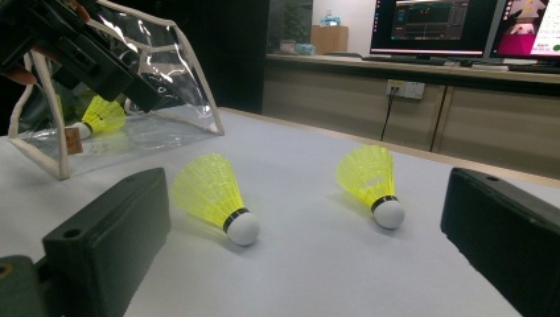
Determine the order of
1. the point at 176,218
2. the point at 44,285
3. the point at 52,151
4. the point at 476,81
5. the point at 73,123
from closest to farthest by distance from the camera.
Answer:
the point at 44,285 → the point at 176,218 → the point at 52,151 → the point at 73,123 → the point at 476,81

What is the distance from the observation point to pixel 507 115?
1056 mm

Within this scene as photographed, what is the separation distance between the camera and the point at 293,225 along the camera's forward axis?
10.47 inches

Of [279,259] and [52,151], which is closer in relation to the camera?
[279,259]

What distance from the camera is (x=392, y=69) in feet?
3.97

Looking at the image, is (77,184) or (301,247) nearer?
(301,247)

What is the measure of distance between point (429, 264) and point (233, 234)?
0.15 m

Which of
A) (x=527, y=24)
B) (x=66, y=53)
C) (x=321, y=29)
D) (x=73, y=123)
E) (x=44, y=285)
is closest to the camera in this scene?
(x=44, y=285)

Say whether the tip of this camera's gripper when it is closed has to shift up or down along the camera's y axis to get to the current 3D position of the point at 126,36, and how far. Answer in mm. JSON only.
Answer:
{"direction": "up", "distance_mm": 186}

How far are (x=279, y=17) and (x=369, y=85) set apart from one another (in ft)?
2.16

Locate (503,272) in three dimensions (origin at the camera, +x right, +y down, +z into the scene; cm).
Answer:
(5.2, 2.6, 6.6)

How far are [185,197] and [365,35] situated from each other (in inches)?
94.71

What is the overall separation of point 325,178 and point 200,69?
0.955 ft

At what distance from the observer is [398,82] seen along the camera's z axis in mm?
1208

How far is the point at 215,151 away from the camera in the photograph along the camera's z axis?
1.429ft

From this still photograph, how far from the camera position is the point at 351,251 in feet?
0.77

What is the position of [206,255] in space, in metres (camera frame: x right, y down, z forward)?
(-0.057, 0.076, 0.224)

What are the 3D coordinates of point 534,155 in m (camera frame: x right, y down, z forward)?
(0.938, -0.010, 1.049)

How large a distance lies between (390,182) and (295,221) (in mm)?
99

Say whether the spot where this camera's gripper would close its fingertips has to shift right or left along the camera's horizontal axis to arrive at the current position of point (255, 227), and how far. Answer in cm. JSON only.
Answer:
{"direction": "left", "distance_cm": 2.8}

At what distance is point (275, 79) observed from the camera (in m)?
1.55

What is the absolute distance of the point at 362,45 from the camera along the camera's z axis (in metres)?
2.33

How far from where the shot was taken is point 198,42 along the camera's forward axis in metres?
1.08

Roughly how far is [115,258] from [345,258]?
198 millimetres

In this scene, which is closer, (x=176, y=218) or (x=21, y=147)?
(x=176, y=218)

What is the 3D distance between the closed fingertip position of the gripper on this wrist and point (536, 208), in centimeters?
6.9

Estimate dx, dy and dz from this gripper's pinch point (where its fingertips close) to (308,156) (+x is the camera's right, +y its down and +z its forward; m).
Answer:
(0.034, -0.009, 0.314)
